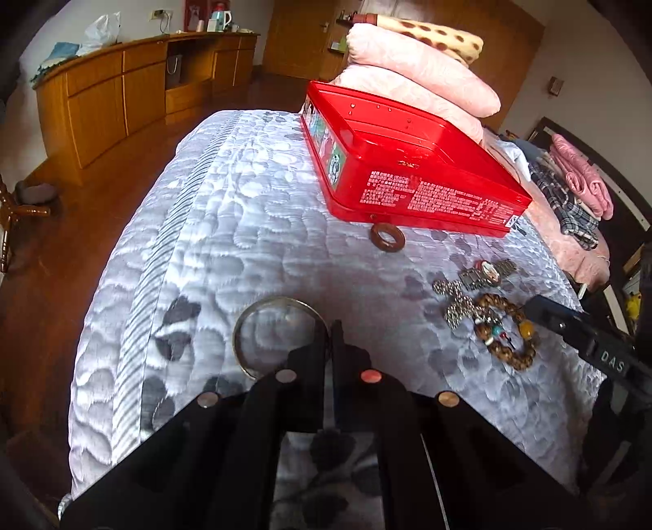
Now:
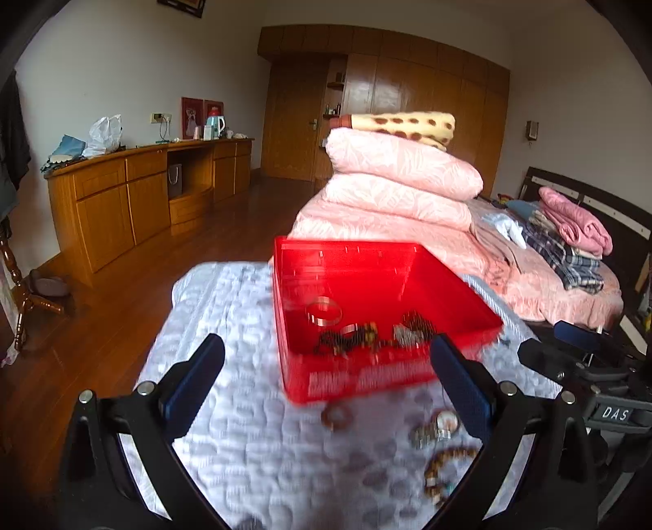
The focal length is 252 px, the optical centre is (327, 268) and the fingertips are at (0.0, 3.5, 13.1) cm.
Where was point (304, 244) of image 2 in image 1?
[339, 90]
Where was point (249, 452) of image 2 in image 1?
[287, 264]
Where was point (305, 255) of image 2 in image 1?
[338, 101]
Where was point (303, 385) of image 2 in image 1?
[360, 185]
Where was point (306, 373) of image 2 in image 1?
[368, 170]
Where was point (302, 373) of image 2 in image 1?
[363, 168]
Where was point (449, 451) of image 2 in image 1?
[494, 297]
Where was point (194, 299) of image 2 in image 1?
[214, 130]
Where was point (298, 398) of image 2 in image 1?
[347, 207]
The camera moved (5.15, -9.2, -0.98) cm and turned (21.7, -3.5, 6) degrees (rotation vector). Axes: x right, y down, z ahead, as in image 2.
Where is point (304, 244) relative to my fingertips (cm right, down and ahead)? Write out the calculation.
Same point in image 1: (339, 90)
Lens distortion: too large to triangulate
Depth by eye ≈ 37.8 cm
Right of the camera = (x − centre x) × depth / focal length = (304 − 327) × 37.8 / 252 = -3.4 cm
Down from the camera = (y − centre y) × depth / focal length = (244 − 268) × 37.8 / 252 = -3.6 cm
From the fingertips = (right, down, depth) − fingertips = (-3.4, -3.6, 37.8) − (0.0, 3.5, 13.1) = (-3.4, -7.1, 24.7) cm
Would closing now pinch that exact spot? no
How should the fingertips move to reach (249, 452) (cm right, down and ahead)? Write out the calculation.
Same point in image 1: (287, 264)
Lens distortion: too large to triangulate
Depth by eye ≈ 15.8 cm
Right of the camera ≈ -6.5 cm
Down from the camera ≈ 15.2 cm
From the fingertips = (right, down, depth) − fingertips = (-6.5, 15.2, 15.8) − (0.0, 3.5, 13.1) = (-6.5, 11.7, 2.7) cm
Would closing now pinch that exact spot? no
